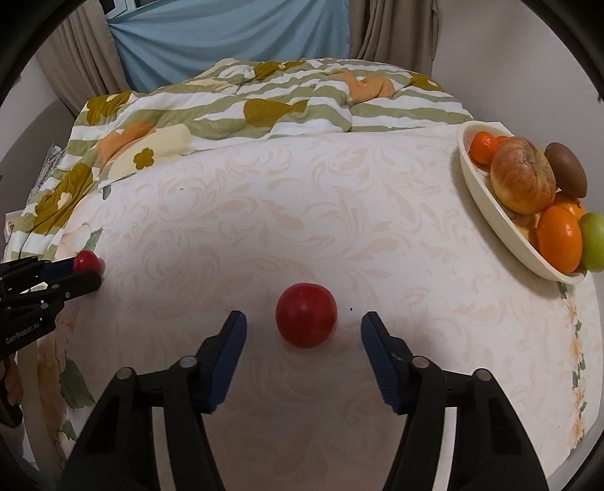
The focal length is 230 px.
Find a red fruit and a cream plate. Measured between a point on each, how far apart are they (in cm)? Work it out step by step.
Red fruit: pixel (307, 309), depth ≈ 10.7 cm
Cream plate: pixel (491, 210), depth ≈ 12.5 cm
Difference in the image plane ≈ 14.8 cm
Depth difference = 12.5 - 10.7 = 1.8 cm
Straight-line distance = √(difference in the image plane² + depth difference²) = √(14.8² + 1.8²) = 14.9 cm
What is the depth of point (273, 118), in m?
0.50
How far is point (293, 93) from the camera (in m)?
0.60
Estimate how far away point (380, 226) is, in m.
0.15
